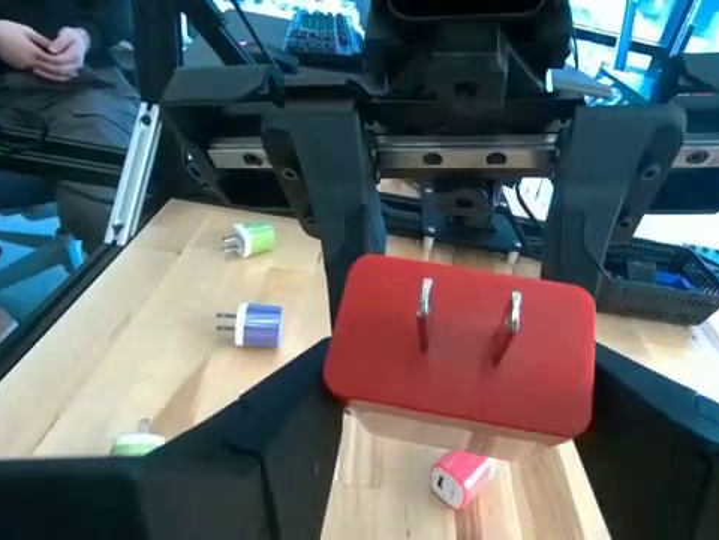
What is the distance between point (99,380) and point (48,342), measured point to point in centimeters? Number only.

5.7

How far from point (285,62) is point (322,81) in centimeters? Number only.

80.7

How much distance lies between point (568,218) and point (598,486), point to point in centimeters? Number only.

6.8

What's the distance from my viewpoint to point (322,81) in centimeters? Number only.

14.7

Tell me the distance between the camera and point (598,486). Measure in centimeters. Number only.

8.3

Which one is deeper in the image, point (285,62) or point (568,218)?

point (285,62)

Tell me how far into the scene point (99,380) sits, measured from the camera. Measure in centimeters. Number only.

37.0

What is the distance between the camera and point (563,215) in centimeters? Number only.

12.5

